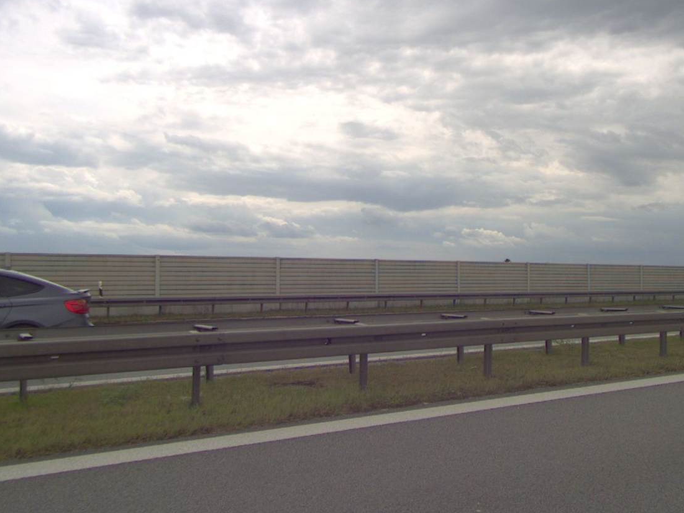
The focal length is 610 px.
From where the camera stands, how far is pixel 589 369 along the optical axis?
27.5ft

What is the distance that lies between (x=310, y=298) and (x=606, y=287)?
19067 mm

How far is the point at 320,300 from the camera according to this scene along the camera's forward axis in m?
26.4

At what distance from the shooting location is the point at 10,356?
4863mm

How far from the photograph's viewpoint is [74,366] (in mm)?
5088

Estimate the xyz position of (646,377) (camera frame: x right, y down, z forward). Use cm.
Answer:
(394, 151, 809)

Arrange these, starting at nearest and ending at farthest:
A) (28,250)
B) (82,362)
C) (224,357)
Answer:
(82,362), (224,357), (28,250)

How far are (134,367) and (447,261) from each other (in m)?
26.1

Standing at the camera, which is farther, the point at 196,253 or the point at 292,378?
the point at 196,253

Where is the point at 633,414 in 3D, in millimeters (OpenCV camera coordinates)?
(2867, 1492, 6128)

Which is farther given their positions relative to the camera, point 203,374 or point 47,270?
point 47,270

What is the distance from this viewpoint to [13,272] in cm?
2005

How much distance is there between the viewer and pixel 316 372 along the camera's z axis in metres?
7.93

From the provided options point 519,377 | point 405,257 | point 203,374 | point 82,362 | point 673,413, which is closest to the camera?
point 82,362

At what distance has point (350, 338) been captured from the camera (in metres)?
6.69

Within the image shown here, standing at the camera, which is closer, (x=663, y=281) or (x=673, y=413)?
(x=673, y=413)

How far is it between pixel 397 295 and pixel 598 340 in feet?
50.8

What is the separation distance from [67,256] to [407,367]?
1631cm

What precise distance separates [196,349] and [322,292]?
19218 millimetres

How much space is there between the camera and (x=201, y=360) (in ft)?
18.6

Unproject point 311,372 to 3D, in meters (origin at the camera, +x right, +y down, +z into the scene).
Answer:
(-0.40, 1.43, 7.86)

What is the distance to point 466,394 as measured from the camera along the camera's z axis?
6.82 m

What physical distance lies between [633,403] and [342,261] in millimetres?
20719
